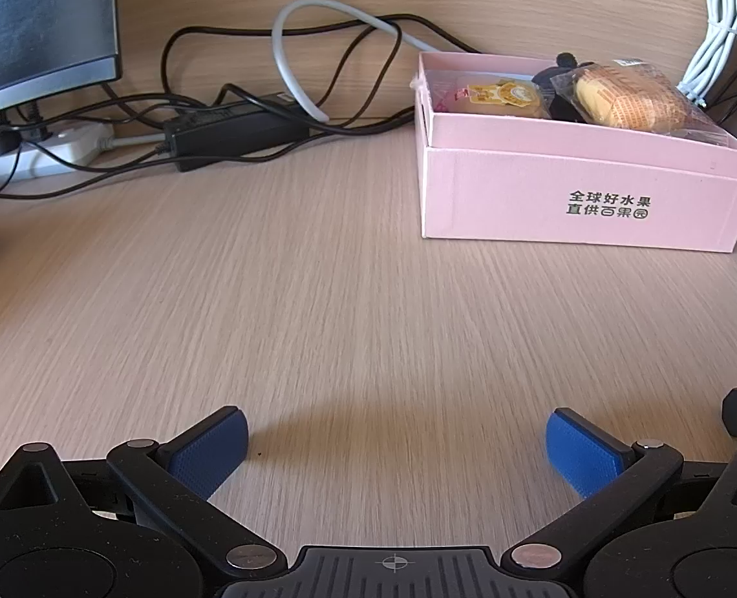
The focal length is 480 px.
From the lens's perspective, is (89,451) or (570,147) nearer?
(89,451)

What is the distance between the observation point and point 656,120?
208 millimetres

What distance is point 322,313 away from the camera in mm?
203

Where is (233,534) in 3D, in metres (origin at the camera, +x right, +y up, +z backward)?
(-0.021, -0.036, -0.067)

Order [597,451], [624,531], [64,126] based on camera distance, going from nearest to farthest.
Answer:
1. [624,531]
2. [597,451]
3. [64,126]

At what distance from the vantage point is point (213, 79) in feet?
1.239

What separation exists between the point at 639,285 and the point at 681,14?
0.319 meters

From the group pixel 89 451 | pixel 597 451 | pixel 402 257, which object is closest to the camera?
pixel 597 451

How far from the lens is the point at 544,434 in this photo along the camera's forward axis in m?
0.150

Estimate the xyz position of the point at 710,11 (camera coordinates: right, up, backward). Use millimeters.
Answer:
(305, 262, -296)

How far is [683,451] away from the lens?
138 millimetres

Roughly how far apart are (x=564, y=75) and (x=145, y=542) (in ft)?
0.981

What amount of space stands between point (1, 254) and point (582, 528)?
344 mm

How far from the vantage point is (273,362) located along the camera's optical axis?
181 millimetres

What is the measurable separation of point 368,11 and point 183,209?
0.725 feet

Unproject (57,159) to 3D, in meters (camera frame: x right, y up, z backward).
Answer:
(-0.265, 0.117, -0.337)

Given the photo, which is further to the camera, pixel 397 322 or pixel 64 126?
pixel 64 126

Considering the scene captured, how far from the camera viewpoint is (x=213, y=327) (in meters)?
0.198

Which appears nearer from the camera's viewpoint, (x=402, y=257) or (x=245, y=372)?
(x=245, y=372)

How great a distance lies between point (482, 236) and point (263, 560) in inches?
8.14

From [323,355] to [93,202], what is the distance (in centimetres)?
23.3

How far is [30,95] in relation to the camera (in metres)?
0.239

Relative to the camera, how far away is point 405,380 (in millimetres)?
172
